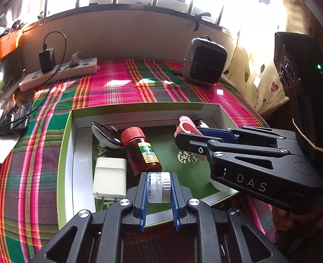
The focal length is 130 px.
Could you check if the surface at x=226, y=161 is closer to the camera than 0.1 m? Answer yes or no.
Yes.
What's the camera depth reading for the surface at x=221, y=186 in m?
0.141 m.
Distance of the surface at x=150, y=27 from the lens in m?
0.381 m.
Compute the depth of the red-capped bottle at pixel x=142, y=150 in camera coordinates. [m]
0.131 m.
So how far away from us is the surface at x=206, y=125 in this picture in m?
0.212 m.
